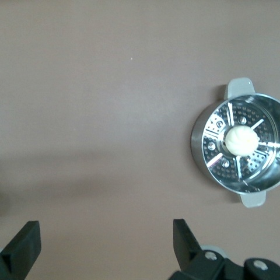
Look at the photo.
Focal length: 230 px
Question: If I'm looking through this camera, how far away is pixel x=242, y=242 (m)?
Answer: 0.645

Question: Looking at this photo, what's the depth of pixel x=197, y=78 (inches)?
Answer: 23.5

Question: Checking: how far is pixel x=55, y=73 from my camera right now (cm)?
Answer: 56.0

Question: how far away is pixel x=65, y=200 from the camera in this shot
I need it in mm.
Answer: 585

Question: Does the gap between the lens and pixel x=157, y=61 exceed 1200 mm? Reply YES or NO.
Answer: NO

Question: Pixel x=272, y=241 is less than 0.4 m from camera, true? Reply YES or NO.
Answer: NO

